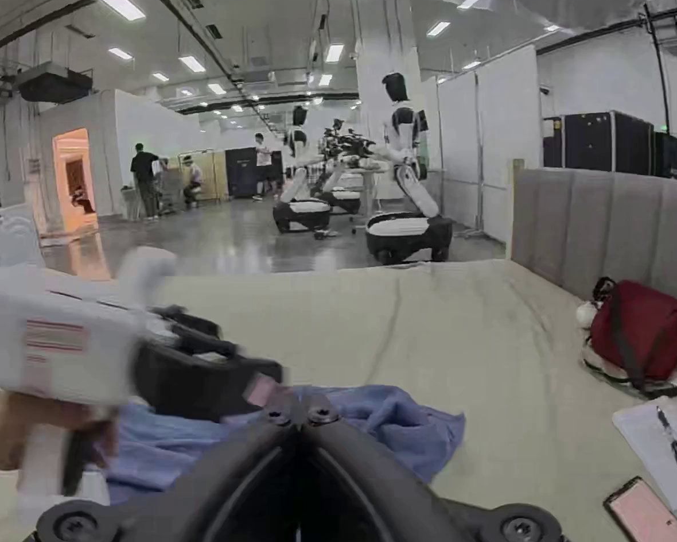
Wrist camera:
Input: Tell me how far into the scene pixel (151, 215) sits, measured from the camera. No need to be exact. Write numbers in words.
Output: six hundred fourteen centimetres
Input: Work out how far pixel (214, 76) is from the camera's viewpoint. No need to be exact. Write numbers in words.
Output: six hundred seventy-one centimetres
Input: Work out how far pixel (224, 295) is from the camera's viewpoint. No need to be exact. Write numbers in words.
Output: ninety-two centimetres
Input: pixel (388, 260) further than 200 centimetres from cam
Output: yes
